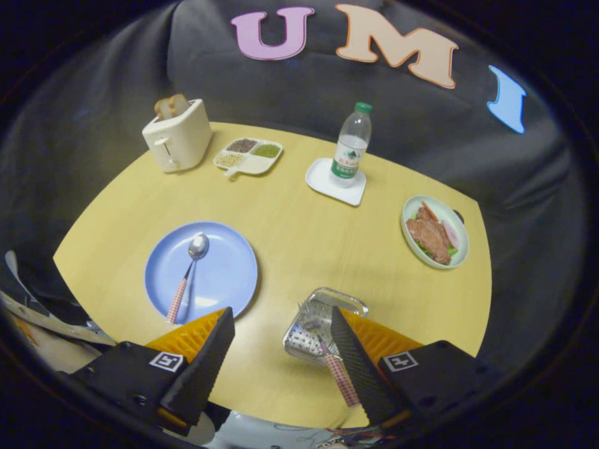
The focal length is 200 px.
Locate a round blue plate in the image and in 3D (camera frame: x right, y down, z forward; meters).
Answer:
(226, 275), at (-0.124, 0.098, 0.320)

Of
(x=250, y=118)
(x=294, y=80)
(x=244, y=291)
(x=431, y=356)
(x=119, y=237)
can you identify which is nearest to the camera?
(x=431, y=356)

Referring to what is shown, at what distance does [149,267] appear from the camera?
0.939 ft

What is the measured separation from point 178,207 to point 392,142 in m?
0.634

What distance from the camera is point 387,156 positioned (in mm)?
594

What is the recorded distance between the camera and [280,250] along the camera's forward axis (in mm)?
366

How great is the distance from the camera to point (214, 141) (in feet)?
1.874

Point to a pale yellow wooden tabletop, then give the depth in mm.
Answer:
(298, 237), 384 mm

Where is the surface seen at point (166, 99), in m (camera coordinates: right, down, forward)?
(-0.338, -0.385, 0.347)

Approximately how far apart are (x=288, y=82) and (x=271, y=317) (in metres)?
0.722

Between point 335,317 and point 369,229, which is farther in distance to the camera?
point 369,229

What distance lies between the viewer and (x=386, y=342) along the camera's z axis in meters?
0.086

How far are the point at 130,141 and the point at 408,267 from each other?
1.147 meters

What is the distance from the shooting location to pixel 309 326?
0.270m

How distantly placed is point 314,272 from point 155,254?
29.5 centimetres

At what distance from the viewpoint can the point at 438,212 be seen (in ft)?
1.402

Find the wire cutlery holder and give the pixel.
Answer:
(316,324)

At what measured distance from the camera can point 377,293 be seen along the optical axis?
322 mm

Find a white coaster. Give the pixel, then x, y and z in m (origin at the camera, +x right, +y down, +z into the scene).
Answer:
(336, 182), at (0.085, -0.113, 0.463)

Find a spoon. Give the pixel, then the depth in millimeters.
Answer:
(189,269), 306 millimeters

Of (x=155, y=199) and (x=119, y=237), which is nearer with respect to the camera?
(x=119, y=237)

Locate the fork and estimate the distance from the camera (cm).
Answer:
(340, 374), 15.9 cm

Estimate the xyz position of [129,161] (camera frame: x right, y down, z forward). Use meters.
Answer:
(-0.806, -0.361, 0.679)
